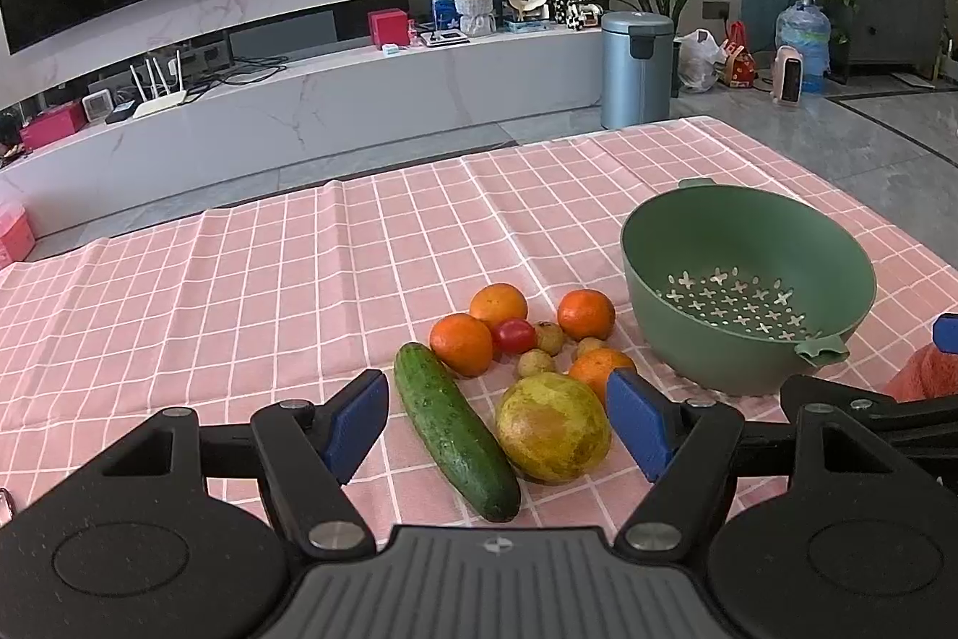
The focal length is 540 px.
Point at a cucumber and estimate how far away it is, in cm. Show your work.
Position in the image: (454, 429)
Opposite edges: (428, 452), (479, 417)
Size in pixels = √((479 − 428)² + (452 − 417)²) = 62 px
True size ≈ 3.7 cm
Distance = focal length × true size / size in pixels = 540 × 3.7 / 62 = 32.2 cm
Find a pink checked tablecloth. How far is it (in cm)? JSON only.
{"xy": [205, 288], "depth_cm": 49.5}
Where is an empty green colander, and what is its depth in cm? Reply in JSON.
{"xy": [747, 288], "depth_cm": 44.1}
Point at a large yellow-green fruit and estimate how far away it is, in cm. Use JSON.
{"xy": [552, 427], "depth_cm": 27.8}
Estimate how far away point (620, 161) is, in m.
0.666
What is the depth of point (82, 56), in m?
1.491
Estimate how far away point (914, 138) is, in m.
1.724
